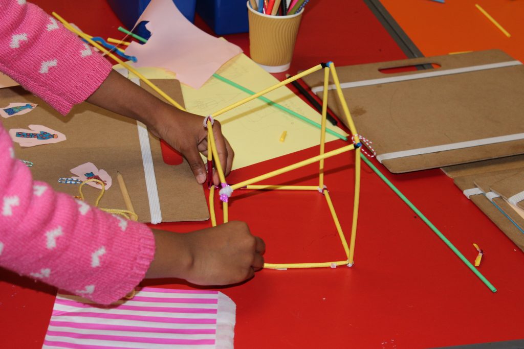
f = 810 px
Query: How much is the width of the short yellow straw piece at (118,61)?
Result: 0.2 inches
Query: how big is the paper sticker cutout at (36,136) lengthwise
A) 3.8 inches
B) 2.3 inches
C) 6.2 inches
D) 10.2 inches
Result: B
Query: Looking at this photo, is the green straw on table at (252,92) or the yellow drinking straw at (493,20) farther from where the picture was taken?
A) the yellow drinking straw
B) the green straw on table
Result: A
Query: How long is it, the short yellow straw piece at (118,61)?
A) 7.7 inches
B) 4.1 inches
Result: A
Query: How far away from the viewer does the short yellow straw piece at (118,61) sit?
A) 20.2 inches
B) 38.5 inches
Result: B
